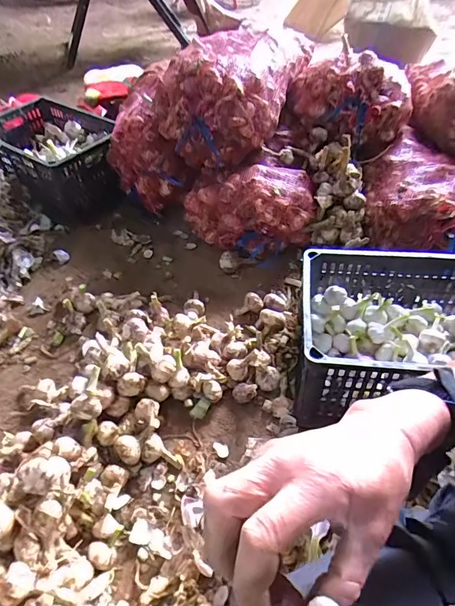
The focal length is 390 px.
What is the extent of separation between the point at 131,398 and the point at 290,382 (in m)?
0.340

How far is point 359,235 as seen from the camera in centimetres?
107.8

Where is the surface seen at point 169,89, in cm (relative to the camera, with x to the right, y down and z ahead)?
(-15.0, -55.1, 101.8)

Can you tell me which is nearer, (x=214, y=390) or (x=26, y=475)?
(x=26, y=475)

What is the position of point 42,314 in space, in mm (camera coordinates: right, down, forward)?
(-490, 30, 1048)

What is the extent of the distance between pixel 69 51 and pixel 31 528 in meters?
2.376

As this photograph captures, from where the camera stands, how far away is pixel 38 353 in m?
0.966

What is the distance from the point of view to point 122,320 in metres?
0.985

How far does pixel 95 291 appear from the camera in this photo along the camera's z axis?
1.089 meters

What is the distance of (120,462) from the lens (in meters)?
0.765

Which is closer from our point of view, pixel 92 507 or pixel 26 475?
pixel 26 475

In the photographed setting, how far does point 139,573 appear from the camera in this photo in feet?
2.206

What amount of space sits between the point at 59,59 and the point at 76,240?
4.933 feet

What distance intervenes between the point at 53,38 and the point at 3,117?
135.5cm

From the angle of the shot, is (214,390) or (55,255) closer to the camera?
(214,390)

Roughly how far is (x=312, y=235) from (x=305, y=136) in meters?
0.320

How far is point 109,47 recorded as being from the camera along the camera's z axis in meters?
2.239

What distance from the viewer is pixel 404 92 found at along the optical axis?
1.132m

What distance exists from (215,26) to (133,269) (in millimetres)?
1533

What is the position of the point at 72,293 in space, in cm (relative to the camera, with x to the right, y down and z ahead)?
(-40.5, -2.4, 103.2)

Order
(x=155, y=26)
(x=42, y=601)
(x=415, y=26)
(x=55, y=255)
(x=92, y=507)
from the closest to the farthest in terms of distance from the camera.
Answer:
(x=42, y=601), (x=92, y=507), (x=55, y=255), (x=415, y=26), (x=155, y=26)

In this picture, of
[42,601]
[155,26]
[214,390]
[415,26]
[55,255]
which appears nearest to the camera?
[42,601]

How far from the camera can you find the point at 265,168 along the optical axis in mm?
1059
